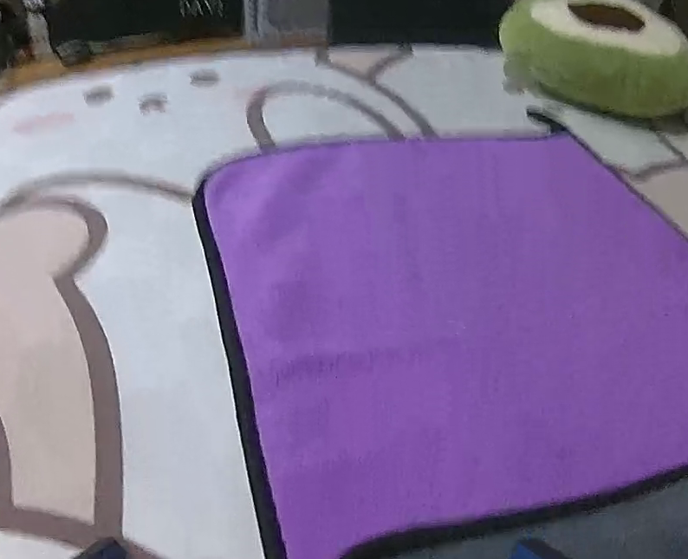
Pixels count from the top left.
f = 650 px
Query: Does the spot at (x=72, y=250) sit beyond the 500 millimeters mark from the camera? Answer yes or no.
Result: no
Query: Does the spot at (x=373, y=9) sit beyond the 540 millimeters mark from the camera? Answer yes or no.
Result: yes
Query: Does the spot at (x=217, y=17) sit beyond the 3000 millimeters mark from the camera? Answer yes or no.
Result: no
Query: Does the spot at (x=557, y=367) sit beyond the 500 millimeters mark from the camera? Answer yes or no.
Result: no
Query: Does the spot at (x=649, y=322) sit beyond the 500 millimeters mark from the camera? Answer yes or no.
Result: no
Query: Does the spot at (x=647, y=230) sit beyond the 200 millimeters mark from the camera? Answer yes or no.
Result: yes
